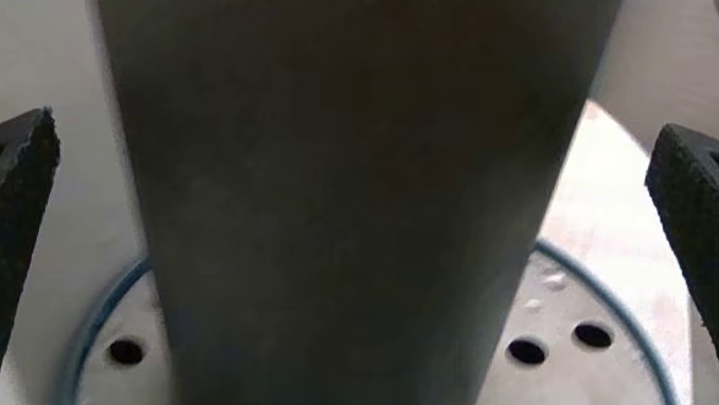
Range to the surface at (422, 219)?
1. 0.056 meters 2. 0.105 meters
2.

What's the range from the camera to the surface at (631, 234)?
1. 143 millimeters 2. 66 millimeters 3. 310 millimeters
3.

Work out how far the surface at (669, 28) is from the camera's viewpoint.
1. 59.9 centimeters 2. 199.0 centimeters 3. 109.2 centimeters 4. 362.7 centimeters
3.

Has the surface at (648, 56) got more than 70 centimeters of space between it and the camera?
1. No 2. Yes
2.

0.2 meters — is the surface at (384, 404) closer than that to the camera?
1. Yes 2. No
1.

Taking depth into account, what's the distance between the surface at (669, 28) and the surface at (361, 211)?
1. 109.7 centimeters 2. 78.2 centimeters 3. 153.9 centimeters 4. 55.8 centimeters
1.

